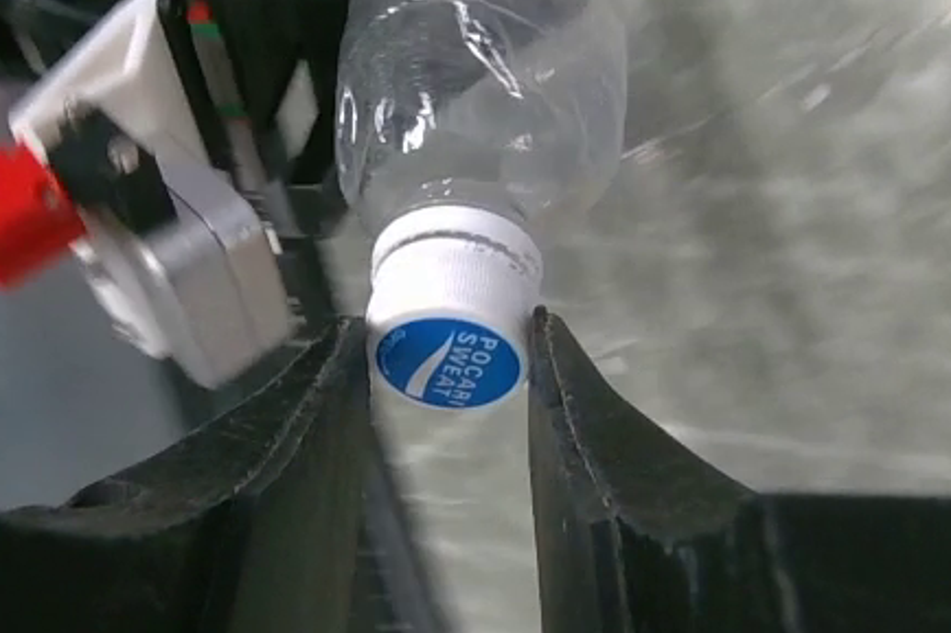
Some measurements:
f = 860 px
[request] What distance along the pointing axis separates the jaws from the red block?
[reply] approximately 0.012 metres
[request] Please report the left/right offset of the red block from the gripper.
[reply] left 0.074 metres
